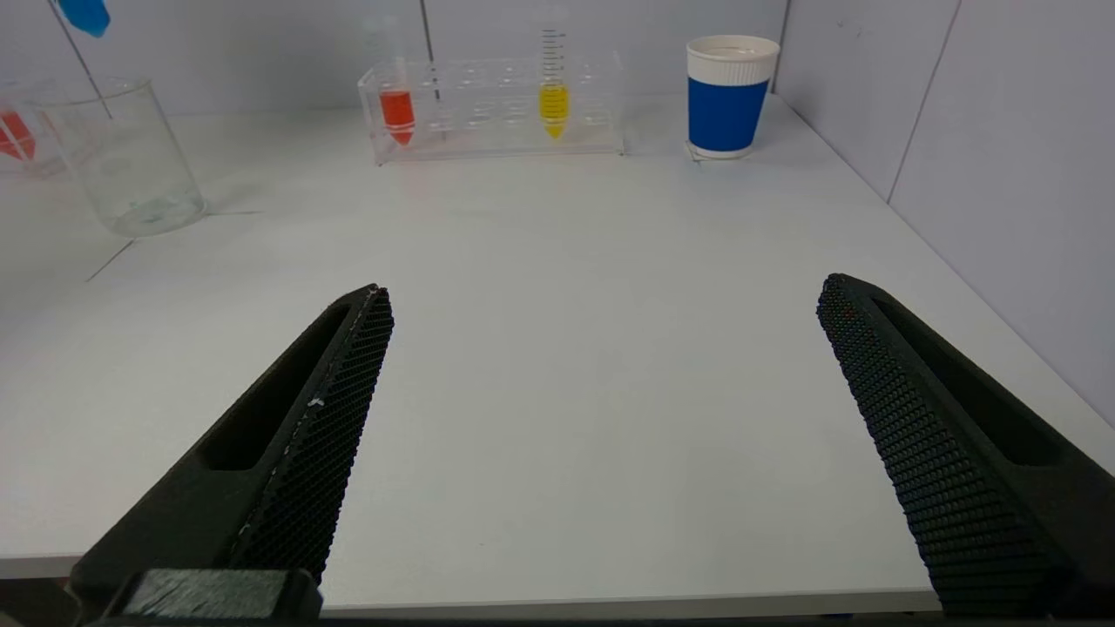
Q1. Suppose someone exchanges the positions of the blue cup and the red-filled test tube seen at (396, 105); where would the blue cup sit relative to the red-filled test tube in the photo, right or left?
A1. left

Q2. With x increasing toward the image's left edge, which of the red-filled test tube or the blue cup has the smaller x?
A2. the blue cup

